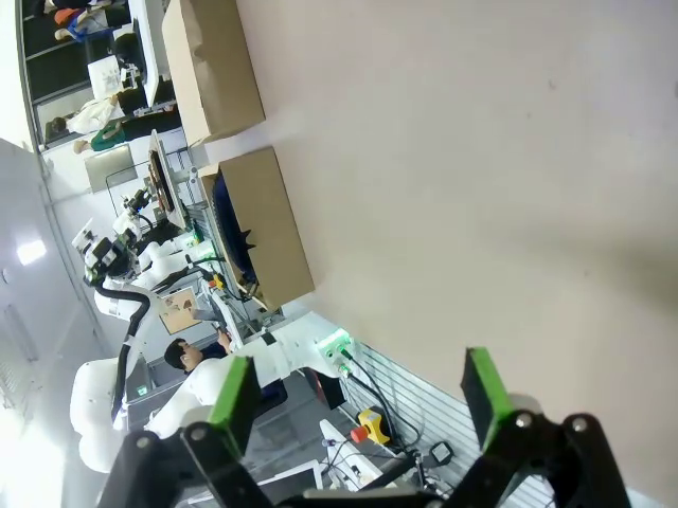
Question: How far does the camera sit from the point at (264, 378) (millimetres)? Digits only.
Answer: 830

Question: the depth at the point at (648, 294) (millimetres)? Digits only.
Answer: 170

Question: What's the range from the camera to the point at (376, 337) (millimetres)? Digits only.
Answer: 495

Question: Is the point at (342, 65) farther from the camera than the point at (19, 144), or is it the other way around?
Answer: point at (19, 144)

